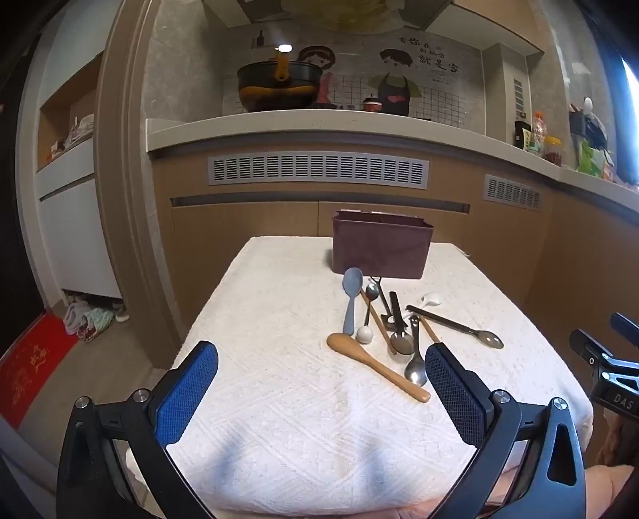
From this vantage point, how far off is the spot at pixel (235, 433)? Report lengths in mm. 179 millimeters
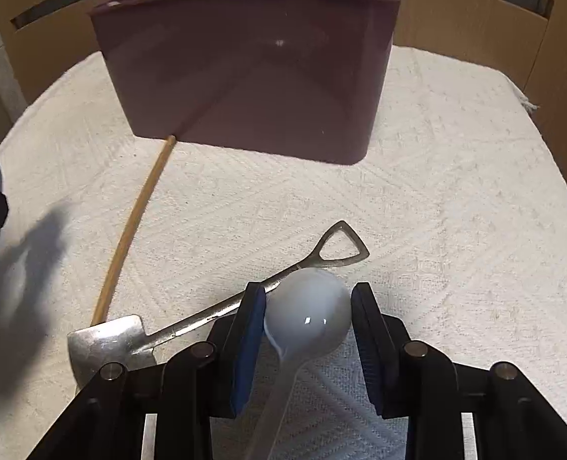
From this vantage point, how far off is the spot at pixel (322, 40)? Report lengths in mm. 120 millimeters
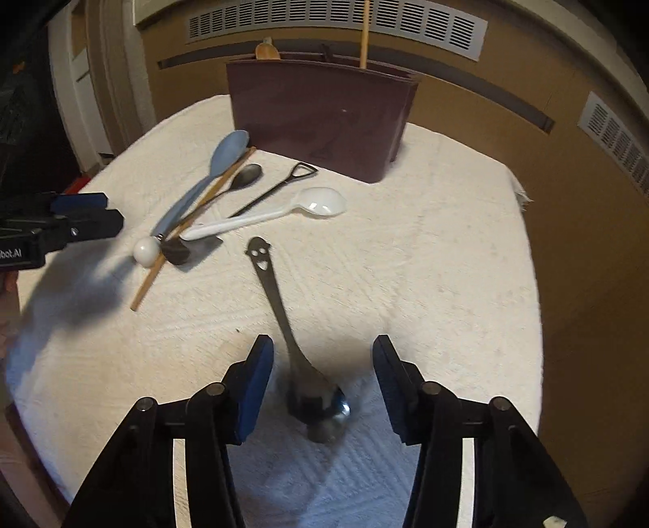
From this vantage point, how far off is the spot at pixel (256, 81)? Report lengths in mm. 176 millimeters
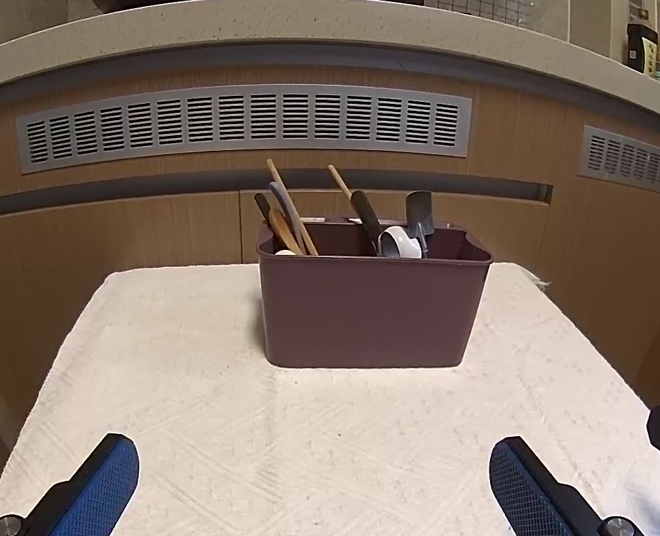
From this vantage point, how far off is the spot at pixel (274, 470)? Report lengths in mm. 250 millimeters
